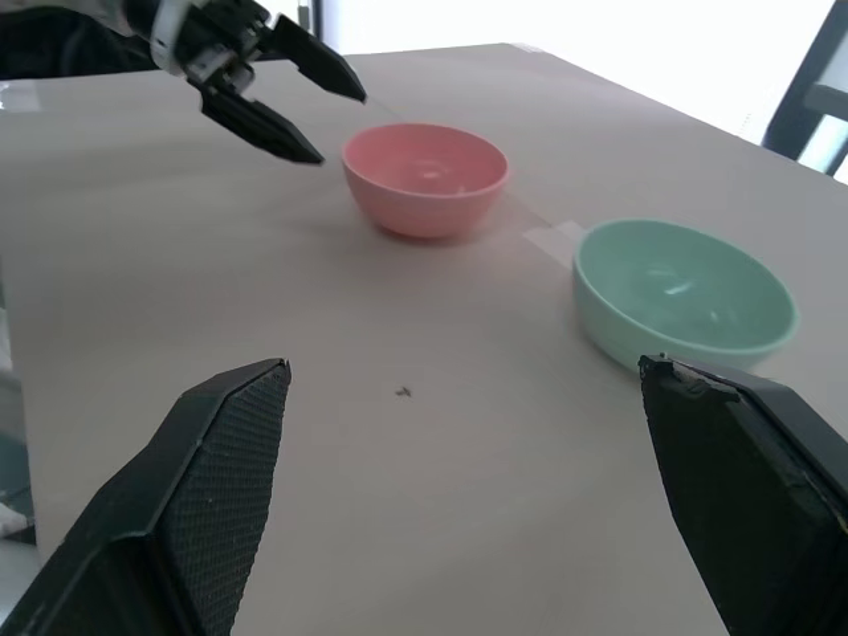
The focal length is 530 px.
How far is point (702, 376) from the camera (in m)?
0.081
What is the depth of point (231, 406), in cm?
7.5
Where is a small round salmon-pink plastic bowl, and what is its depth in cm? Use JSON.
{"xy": [425, 179], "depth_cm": 44.6}
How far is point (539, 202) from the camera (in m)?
0.478
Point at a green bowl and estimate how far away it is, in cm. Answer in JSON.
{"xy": [660, 288], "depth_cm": 35.4}
